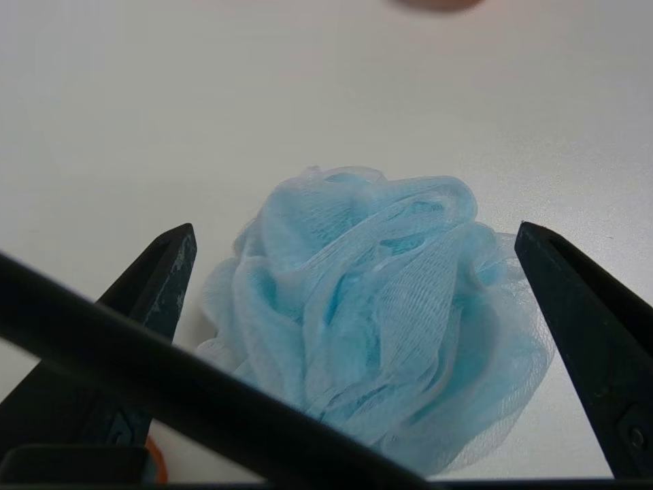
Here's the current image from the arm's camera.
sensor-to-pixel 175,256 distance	10.3 centimeters.
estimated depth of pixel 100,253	27.4 centimeters.
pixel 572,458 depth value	22.1 centimeters.
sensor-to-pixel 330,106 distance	28.6 centimeters.
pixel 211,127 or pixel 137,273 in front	Pixel 137,273.
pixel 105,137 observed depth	29.6 centimeters.
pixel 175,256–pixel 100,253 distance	20.1 centimeters.
